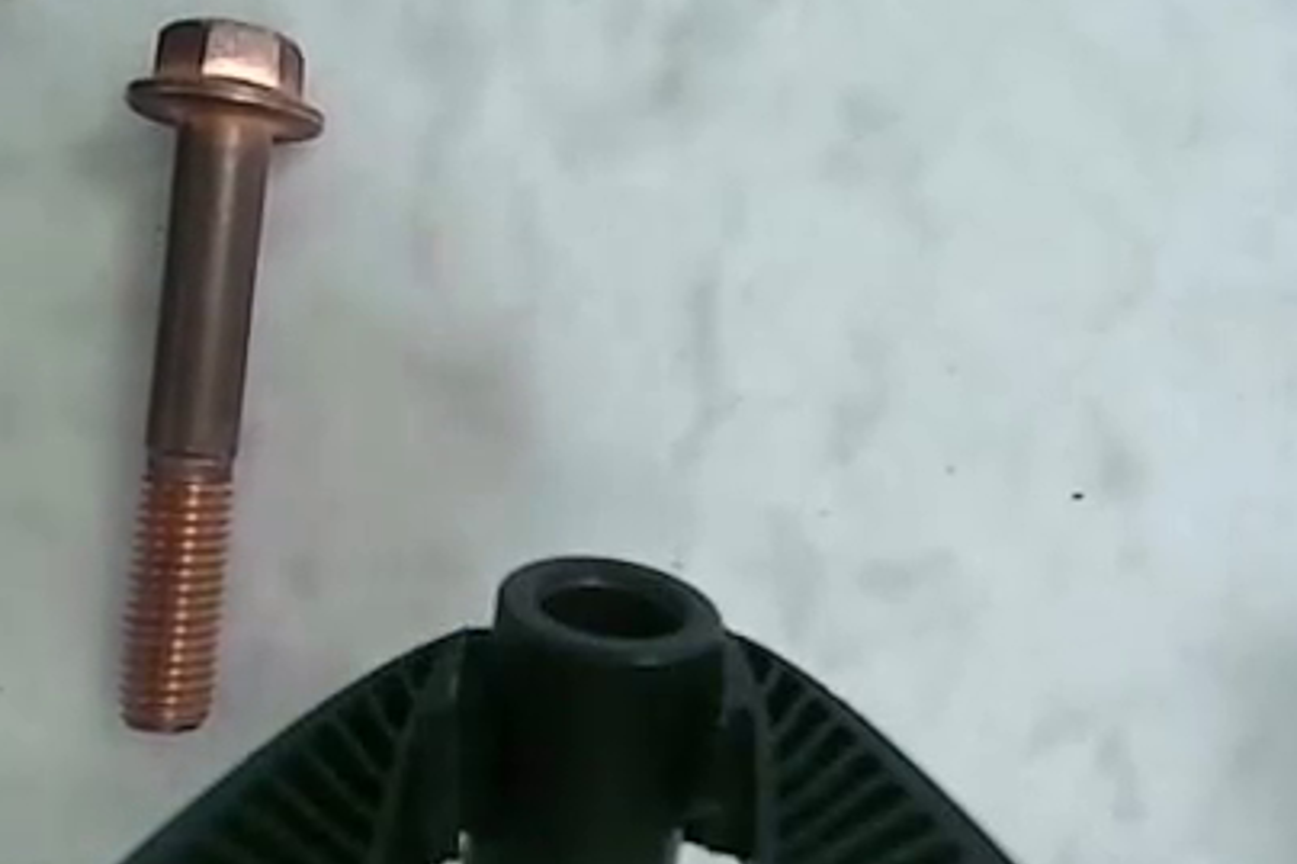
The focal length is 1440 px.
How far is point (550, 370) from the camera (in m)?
0.159
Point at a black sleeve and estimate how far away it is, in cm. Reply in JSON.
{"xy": [582, 782], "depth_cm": 11.8}
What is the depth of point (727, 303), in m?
0.160
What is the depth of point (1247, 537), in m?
0.160
